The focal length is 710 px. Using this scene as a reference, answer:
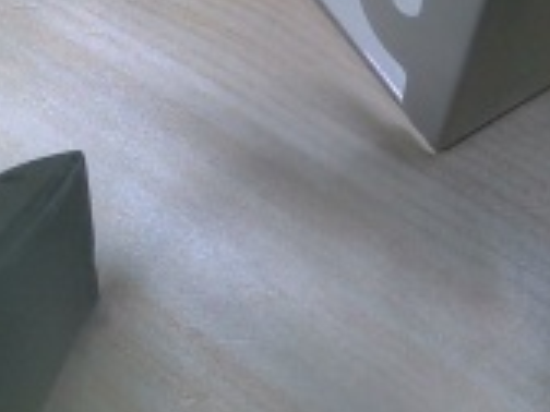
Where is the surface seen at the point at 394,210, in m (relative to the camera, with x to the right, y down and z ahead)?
(0.018, 0.001, 0.109)

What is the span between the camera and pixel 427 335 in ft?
0.332

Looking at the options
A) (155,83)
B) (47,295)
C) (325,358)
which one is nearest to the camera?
(47,295)

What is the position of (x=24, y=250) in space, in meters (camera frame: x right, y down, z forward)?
(-0.025, 0.004, 0.073)

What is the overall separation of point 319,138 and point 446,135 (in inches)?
0.80

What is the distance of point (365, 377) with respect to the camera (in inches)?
3.91

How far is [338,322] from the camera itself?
0.103 m

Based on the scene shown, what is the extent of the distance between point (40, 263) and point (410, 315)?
0.052 metres

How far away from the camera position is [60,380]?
102 millimetres

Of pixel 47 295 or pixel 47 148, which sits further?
pixel 47 148

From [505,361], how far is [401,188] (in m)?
0.030

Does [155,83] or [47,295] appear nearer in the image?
[47,295]

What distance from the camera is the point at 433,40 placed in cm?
9.1

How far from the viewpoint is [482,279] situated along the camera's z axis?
104 mm

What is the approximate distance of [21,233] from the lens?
0.073 m

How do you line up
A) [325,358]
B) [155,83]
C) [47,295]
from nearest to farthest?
[47,295]
[325,358]
[155,83]

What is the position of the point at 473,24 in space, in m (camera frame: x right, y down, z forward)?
(0.023, -0.021, 0.082)

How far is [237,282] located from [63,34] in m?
0.056

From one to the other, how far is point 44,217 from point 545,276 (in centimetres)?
7.0

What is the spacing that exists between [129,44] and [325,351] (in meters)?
0.063

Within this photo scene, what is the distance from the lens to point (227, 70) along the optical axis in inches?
4.77

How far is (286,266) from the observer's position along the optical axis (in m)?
0.106

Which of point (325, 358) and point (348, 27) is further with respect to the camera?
point (348, 27)
